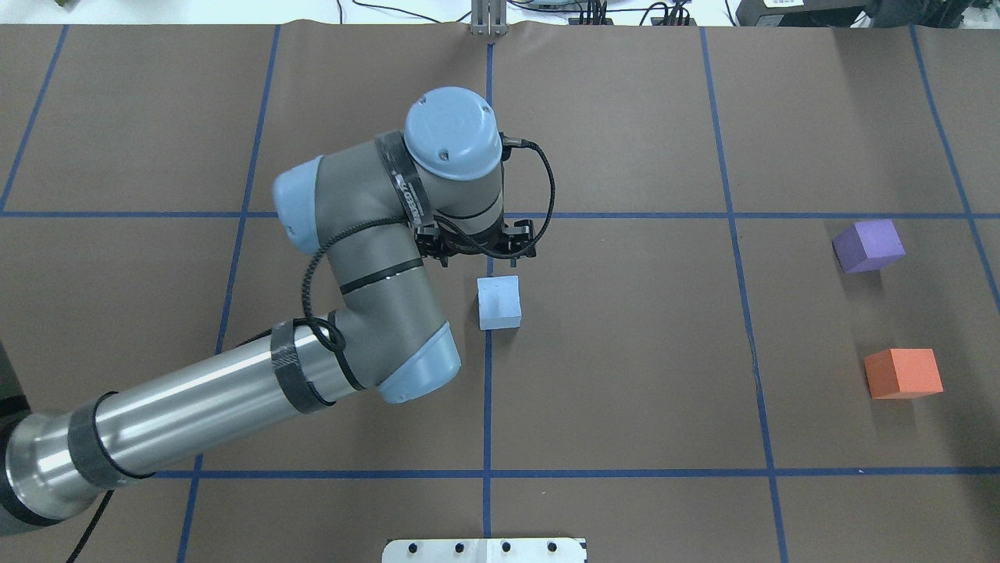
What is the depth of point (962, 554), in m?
0.731
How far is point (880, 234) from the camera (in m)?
0.826
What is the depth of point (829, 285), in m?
0.860
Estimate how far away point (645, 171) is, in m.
0.932
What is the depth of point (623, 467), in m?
0.762
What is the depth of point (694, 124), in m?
0.973
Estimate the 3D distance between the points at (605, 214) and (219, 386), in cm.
63.7
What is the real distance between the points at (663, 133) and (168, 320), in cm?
86.3
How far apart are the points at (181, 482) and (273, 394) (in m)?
0.431
